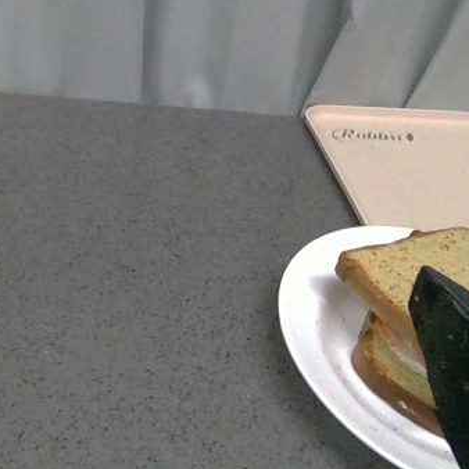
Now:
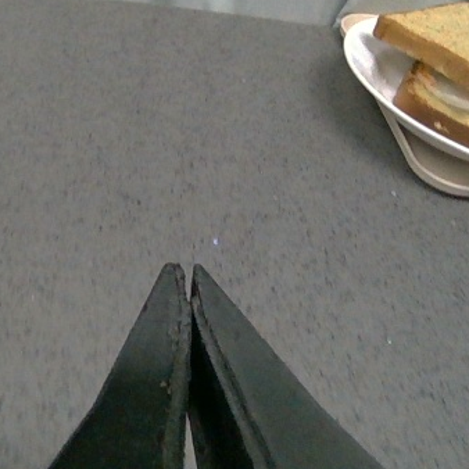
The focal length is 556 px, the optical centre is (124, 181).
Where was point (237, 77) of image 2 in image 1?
[217, 162]
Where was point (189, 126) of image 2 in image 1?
[175, 206]
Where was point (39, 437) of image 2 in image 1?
[53, 463]
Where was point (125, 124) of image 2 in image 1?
[120, 206]
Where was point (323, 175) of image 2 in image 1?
[292, 243]
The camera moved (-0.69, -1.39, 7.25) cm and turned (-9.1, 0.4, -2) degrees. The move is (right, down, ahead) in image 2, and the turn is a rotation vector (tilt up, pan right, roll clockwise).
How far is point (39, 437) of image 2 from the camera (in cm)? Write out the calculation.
Match in image 1: (53, 463)
Lens distortion: small
Corrected for the turn = (53, 463) rotated by (9.1, -0.4, 2) degrees = (46, 357)
Shift in y = 357 - 437 = -80 px
Pixels from centre = 357 - 181 = 176 px
Depth = (focal length * move down - pixels from centre * move ahead) / shift = (556 * (-1.39) - 176 * 7.25) / (-80) = (-772.84 - 1276) / (-80) = -2048.84 / (-80) = 25.6 cm
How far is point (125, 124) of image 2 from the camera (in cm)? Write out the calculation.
Match in image 1: (120, 206)
Lens distortion: small
Corrected for the turn = (120, 206) rotated by (9.1, -0.4, 2) degrees = (117, 117)
Shift in x = 117 - 125 = -8 px, too small to triangulate
Depth by eye: about 44.1 cm
